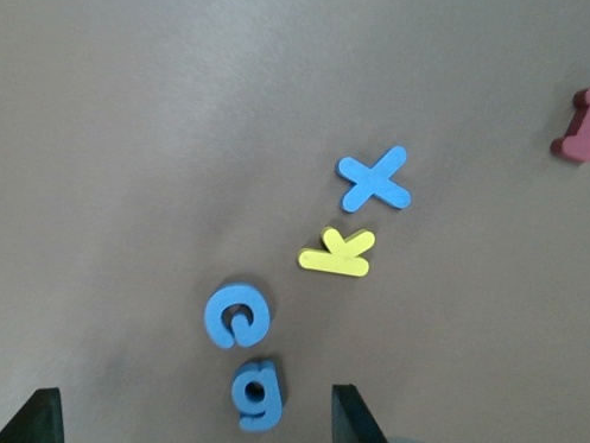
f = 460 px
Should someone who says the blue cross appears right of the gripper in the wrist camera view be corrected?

No

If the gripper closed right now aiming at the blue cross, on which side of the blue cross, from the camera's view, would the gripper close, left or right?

Left

